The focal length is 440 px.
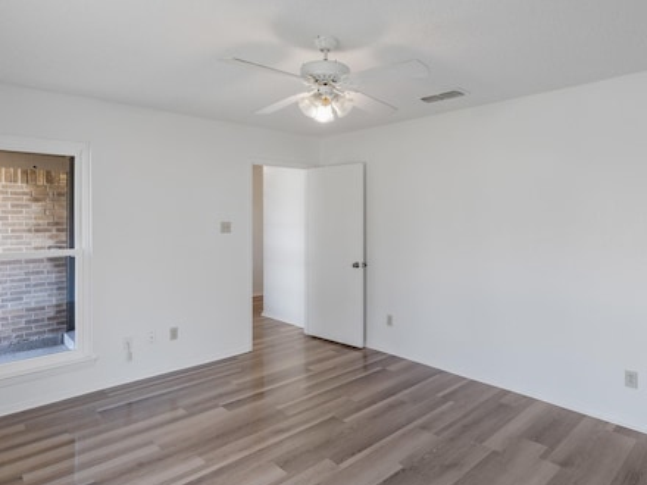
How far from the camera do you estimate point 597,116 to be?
122 inches

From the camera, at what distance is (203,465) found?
9.03ft

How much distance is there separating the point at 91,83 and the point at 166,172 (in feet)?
3.51

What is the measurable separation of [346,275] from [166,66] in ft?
9.70

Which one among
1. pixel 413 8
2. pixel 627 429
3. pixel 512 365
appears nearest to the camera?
pixel 413 8

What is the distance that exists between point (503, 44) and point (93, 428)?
3.72m

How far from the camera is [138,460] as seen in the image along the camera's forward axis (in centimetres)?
281

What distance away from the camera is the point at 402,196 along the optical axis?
4574 mm

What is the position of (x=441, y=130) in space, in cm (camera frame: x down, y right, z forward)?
(-110, 116, 416)

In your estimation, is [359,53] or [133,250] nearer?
[359,53]

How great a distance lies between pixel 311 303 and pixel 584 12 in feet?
13.8

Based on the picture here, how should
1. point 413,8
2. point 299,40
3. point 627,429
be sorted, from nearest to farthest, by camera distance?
point 413,8 → point 299,40 → point 627,429

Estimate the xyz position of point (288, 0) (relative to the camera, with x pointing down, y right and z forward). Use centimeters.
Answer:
(-111, -16, 195)

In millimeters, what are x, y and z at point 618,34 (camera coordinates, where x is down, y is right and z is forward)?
(-1152, 1634, 2296)

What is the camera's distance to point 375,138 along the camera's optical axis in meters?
4.80

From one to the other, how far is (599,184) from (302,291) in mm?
3887

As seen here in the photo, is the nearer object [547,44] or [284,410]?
[547,44]

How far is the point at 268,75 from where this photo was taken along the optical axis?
2.98 metres

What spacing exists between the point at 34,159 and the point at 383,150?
3215mm

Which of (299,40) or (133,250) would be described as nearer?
(299,40)

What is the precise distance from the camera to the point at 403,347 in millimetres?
4651

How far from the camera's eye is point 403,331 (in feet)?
15.2

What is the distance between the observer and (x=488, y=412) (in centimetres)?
339
